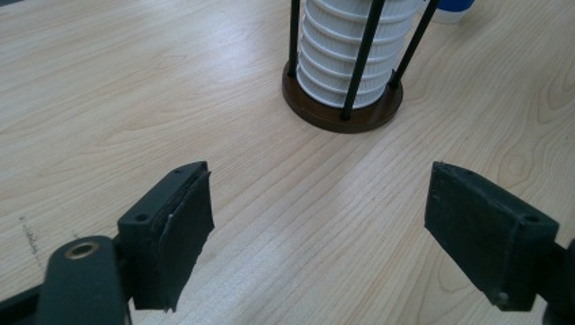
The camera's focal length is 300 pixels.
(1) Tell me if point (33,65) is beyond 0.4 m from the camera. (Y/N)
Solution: N.
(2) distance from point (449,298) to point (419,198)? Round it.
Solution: 0.07 m.
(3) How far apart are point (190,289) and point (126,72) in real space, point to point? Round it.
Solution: 0.20 m.
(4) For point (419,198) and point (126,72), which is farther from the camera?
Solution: Point (126,72).
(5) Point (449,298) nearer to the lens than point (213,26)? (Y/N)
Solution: Y.
